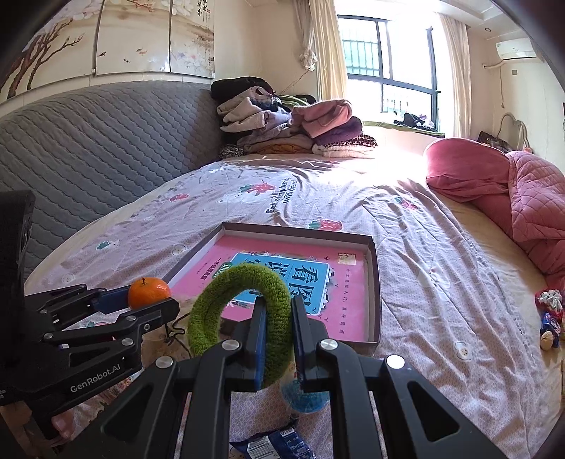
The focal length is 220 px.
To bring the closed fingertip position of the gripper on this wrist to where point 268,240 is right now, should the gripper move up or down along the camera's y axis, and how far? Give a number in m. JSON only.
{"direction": "up", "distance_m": 0.049}

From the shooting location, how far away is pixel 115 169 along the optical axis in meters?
0.636

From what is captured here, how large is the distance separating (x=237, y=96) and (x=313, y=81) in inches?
60.05

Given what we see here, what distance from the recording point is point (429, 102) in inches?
85.12

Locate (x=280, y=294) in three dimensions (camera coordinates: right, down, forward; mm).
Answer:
(0, 25, 112)

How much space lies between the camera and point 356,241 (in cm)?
37.3

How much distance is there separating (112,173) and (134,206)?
0.624 ft

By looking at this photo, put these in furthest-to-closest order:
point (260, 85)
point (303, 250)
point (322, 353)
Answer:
point (260, 85)
point (303, 250)
point (322, 353)

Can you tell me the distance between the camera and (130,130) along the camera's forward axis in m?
0.663

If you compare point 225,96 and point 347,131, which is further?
point 225,96

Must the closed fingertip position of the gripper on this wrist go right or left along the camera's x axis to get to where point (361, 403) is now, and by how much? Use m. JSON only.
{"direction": "right", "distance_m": 0.023}

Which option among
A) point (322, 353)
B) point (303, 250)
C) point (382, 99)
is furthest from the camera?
point (382, 99)

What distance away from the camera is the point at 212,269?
35.4cm

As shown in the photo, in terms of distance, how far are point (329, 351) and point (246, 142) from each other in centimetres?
139.9

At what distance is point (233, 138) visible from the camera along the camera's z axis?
1288 mm

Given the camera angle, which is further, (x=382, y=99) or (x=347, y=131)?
(x=382, y=99)

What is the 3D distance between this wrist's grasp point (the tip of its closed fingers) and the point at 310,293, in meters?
0.174

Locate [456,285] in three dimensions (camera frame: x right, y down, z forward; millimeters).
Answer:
(292, 63, 269)

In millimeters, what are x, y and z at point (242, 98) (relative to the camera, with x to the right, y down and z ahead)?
(-243, -957, 1146)

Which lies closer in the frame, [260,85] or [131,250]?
[131,250]

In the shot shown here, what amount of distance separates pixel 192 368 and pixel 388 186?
0.693 m

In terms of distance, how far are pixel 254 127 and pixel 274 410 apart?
1329mm

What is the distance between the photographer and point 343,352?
7.3 cm

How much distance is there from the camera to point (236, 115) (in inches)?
45.57

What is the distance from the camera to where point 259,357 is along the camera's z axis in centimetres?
7.4

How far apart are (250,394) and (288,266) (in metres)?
0.212

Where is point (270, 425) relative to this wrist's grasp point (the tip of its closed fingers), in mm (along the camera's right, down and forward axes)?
(-10, 126, 18)
